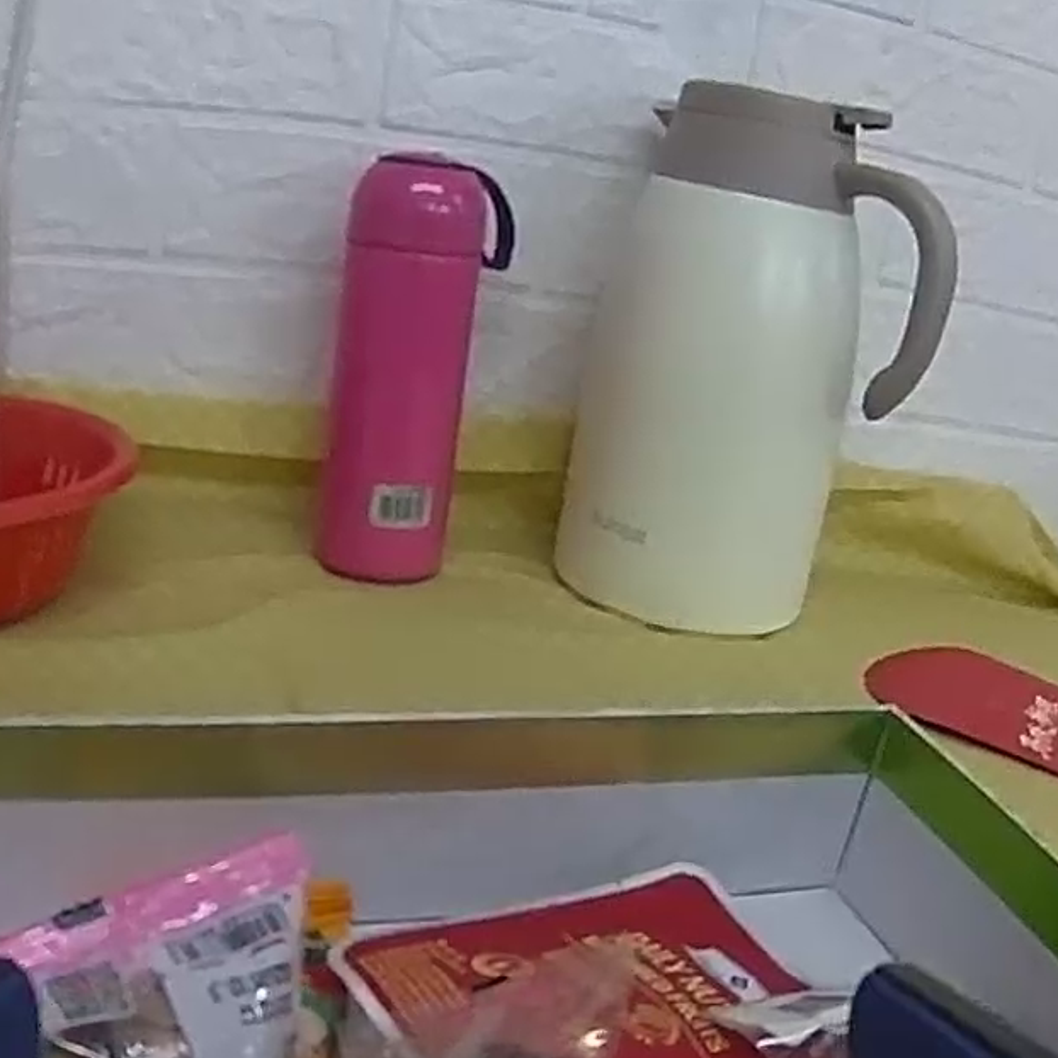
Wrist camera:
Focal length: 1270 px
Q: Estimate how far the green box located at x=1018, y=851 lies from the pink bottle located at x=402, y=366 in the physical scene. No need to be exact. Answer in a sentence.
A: The actual distance between the pink bottle located at x=402, y=366 and the green box located at x=1018, y=851 is close to 36 centimeters.
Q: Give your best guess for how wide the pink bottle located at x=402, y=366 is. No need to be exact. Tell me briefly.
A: The pink bottle located at x=402, y=366 is roughly 6 centimeters across.
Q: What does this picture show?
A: It shows a pink bottle and a cream jug standing on a yellow-covered surface behind an open box of packaged items.
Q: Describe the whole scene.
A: A bright pink bottle with a dark strap and a cream jug with a grey-brown lid and handle stand on a yellowish covering against a white brick-patterned wall. Part of a red plastic basket is at the left, and a flat red object with a rounded end lies at the right. In front is an open box with a green edge, holding a clear packet with a pink top, a red package and other items.
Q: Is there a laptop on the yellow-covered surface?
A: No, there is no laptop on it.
